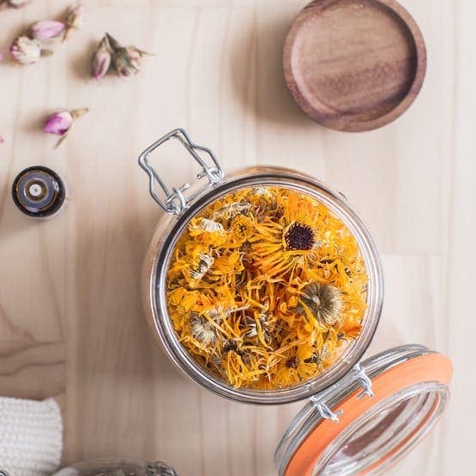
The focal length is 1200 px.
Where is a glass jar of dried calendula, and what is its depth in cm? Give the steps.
Position in the image: (284, 314)
Edge pixels: (158, 140), (393, 463)
Size in pixels = √((393 − 158)² + (463 − 140)²) = 399 px
Actual size ≈ 17.4 cm
Depth = focal length × actual size / size in pixels = 1200 × 17.4 / 399 = 52.3 cm
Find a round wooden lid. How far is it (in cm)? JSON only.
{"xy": [353, 59], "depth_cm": 59.3}
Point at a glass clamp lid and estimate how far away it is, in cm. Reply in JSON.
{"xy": [363, 422], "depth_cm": 53.8}
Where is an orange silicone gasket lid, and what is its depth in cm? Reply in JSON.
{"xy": [355, 410], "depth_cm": 52.1}
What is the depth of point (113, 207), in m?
0.606
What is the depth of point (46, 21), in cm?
60.3
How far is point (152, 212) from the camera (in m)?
0.606
